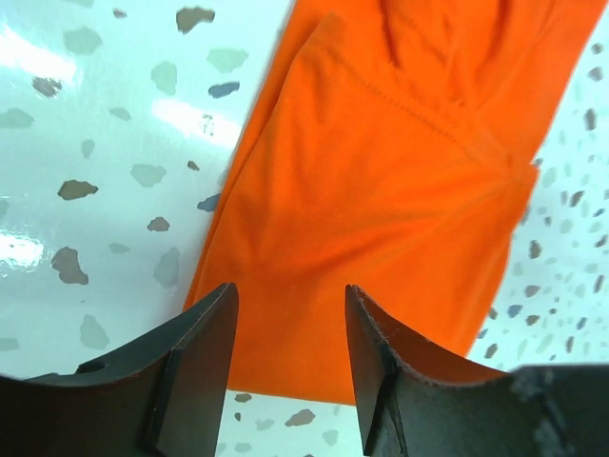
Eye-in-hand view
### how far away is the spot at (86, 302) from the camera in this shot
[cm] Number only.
17.5

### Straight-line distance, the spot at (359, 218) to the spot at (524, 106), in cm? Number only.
16.8

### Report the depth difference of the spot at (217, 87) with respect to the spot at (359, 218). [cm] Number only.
-3.1

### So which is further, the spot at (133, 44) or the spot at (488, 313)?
spot at (488, 313)

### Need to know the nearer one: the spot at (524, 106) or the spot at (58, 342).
spot at (58, 342)

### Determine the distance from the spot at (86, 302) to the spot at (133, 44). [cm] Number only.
12.2

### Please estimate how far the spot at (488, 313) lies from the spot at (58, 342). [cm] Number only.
30.5

